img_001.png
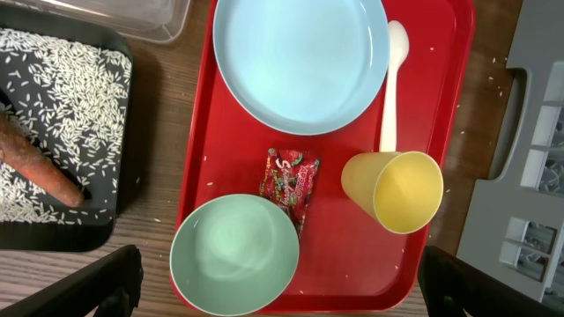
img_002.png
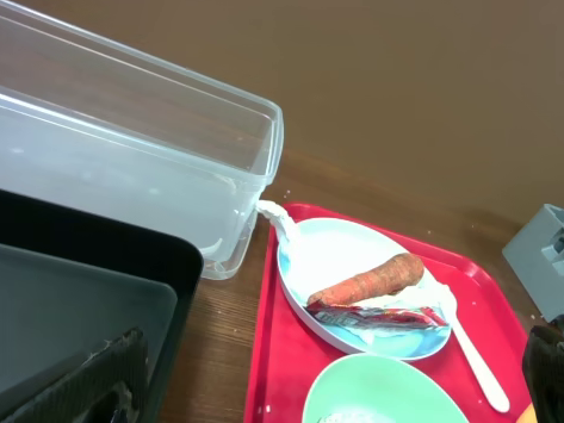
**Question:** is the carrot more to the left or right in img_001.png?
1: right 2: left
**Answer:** 2

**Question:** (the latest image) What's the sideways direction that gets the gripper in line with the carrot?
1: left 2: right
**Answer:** 2

